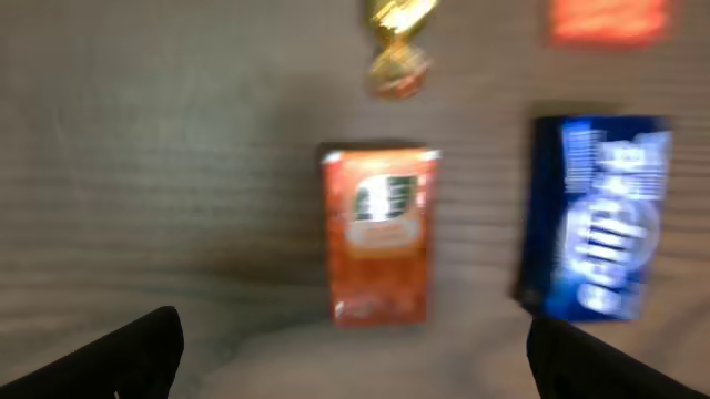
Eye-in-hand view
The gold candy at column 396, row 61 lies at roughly 5 inches from the camera.
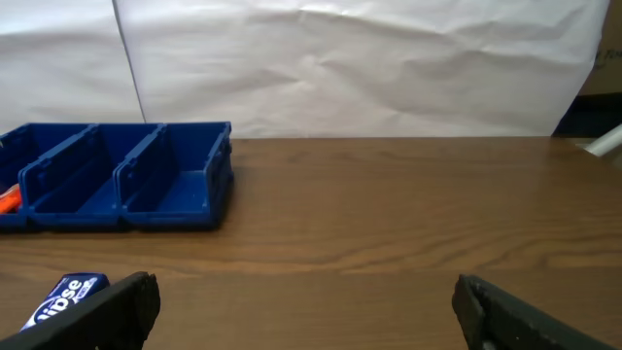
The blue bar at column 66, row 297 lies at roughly 10 inches from the camera.
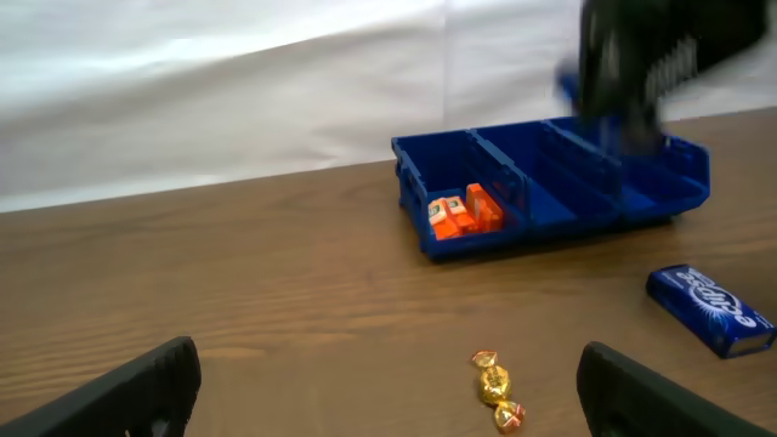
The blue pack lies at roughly 11 inches from the camera.
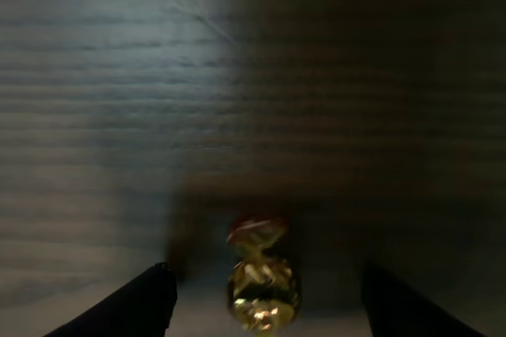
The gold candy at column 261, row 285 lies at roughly 3 inches from the camera.
